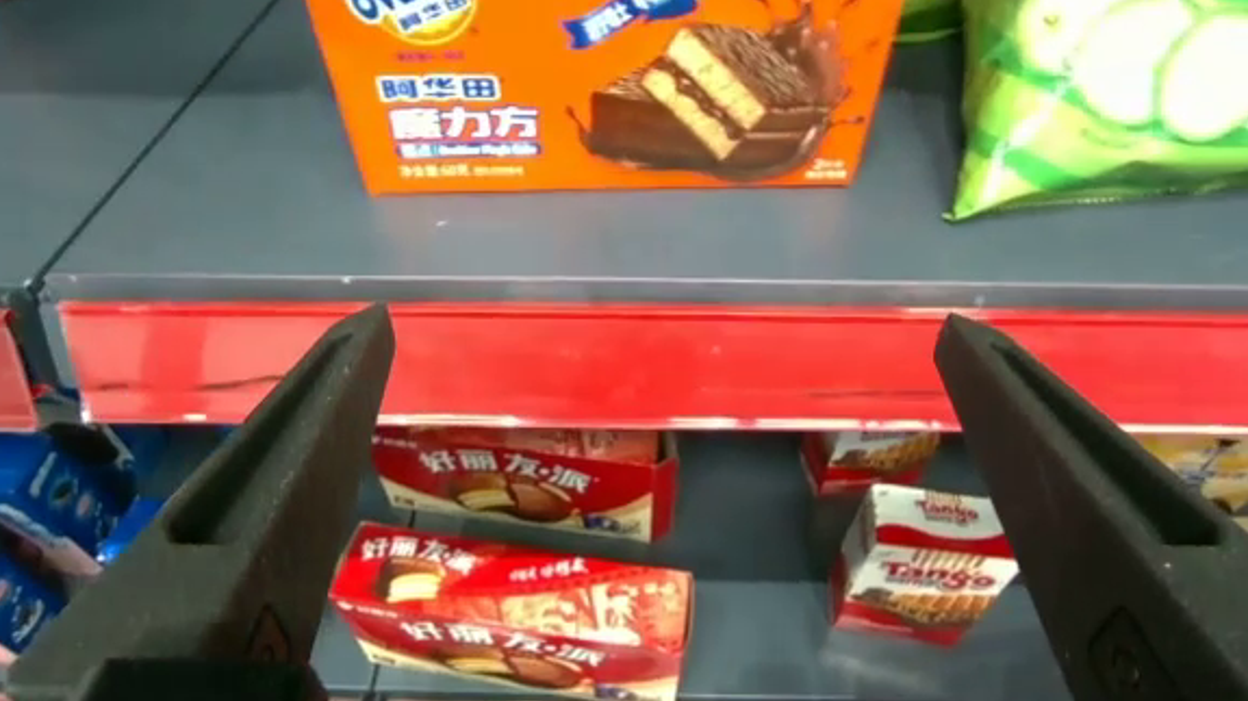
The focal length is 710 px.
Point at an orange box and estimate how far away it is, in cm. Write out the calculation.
Pixel: (626, 74)
Opposite edges: (330, 78), (880, 78)
Apparent span = 880 - 330 = 550 px
True span ≈ 17.8 cm
Distance from the camera = focal length · true span / apparent span = 710 · 17.8 / 550 = 23.0 cm
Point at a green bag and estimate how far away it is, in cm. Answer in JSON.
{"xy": [1140, 61], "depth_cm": 22.6}
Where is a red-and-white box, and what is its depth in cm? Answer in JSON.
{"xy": [508, 615], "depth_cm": 47.2}
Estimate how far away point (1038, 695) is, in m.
0.54
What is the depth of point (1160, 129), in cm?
23.0
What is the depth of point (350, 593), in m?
0.48
